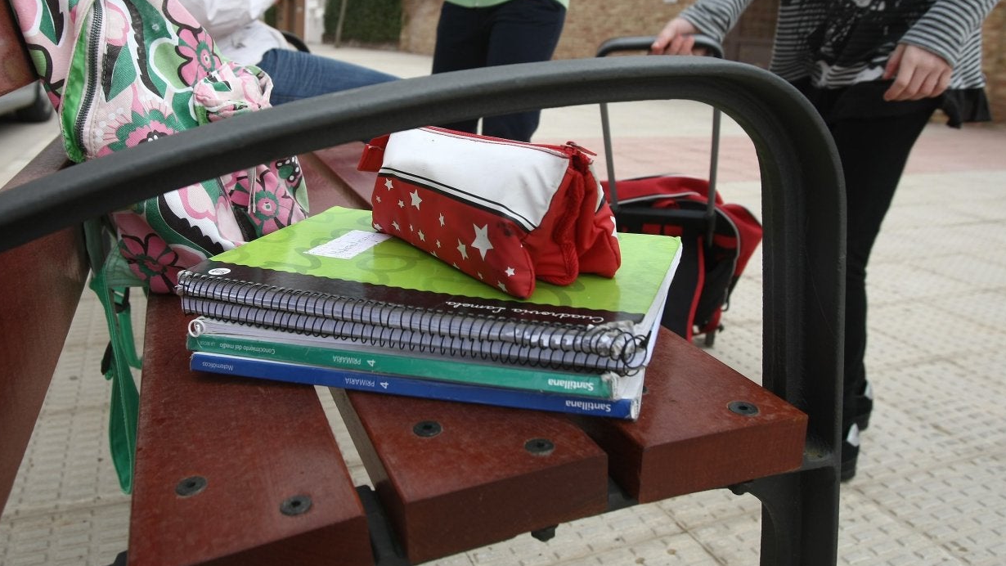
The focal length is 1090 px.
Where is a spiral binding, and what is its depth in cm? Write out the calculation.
Position in the image: (410, 316)
Edge pixels: (179, 285), (639, 348)
Apparent size = √((639 − 179)² + (348 − 285)²) = 464 px
Actual size ≈ 27.5 cm
Distance = focal length × actual size ÷ apparent size = 1090 × 27.5 ÷ 464 = 64.6 cm
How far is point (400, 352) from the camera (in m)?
0.65
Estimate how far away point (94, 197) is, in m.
0.49
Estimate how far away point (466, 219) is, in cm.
70.9
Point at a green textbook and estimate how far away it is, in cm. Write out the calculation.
Position in the image: (428, 290)
Edge pixels: (181, 273), (662, 307)
Apparent size = √((662 − 181)² + (307 − 273)²) = 482 px
Actual size ≈ 30.4 cm
Distance = focal length × actual size ÷ apparent size = 1090 × 30.4 ÷ 482 = 68.7 cm
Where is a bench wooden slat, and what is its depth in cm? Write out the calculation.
Position in the image: (471, 470)
Edge pixels: (359, 451), (606, 491)
Apparent size = √((606 − 359)² + (491 − 451)²) = 250 px
Actual size ≈ 13.6 cm
Distance = focal length × actual size ÷ apparent size = 1090 × 13.6 ÷ 250 = 59.3 cm
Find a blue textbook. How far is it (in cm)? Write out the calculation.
Position in the image: (421, 386)
Edge pixels: (190, 362), (637, 411)
Apparent size = √((637 − 190)² + (411 − 362)²) = 450 px
Actual size ≈ 27.1 cm
Distance = focal length × actual size ÷ apparent size = 1090 × 27.1 ÷ 450 = 65.6 cm
